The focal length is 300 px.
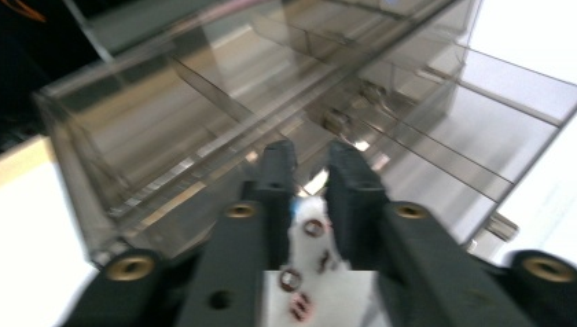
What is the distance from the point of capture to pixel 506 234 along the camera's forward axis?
175 mm

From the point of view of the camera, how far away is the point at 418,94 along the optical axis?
188 mm

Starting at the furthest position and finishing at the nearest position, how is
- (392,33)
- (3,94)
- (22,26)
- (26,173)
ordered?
(3,94) → (22,26) → (26,173) → (392,33)

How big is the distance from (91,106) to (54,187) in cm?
12.9

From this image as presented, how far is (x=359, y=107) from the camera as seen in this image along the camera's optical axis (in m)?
0.140

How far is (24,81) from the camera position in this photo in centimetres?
125.6

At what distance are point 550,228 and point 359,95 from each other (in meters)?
0.141

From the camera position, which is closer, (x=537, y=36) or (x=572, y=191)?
(x=572, y=191)

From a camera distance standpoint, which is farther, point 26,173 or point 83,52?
point 83,52

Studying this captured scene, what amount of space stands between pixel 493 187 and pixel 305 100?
0.500ft

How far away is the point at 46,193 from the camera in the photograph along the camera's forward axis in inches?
10.14

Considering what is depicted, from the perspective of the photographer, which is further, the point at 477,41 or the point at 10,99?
the point at 10,99

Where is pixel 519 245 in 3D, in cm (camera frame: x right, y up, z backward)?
(13.3, -4.7, -17.0)

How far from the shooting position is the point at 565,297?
0.052 meters

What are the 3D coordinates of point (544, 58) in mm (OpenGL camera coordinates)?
(233, 96, -270)

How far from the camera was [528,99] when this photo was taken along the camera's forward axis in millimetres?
233

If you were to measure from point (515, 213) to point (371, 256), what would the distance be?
0.505 ft

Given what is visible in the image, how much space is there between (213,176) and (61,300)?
6.59 inches

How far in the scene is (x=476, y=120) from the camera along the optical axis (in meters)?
0.235

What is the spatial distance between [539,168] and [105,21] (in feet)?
5.467

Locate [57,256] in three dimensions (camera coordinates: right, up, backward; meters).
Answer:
(-0.168, -0.067, -0.214)

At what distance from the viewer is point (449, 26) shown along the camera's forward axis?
0.171 m

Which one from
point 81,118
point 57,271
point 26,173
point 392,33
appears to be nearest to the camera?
point 392,33
